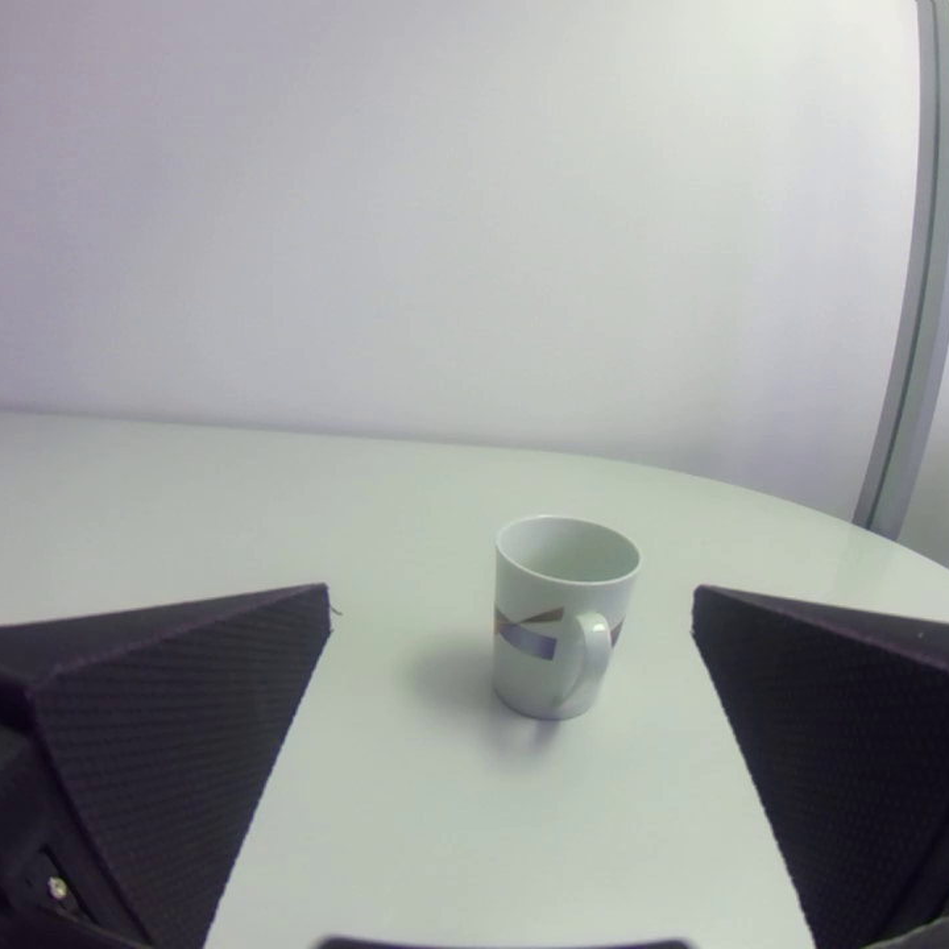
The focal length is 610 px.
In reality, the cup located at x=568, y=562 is 6.8 cm wide.
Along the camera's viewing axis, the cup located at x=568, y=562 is 36.4 cm out.
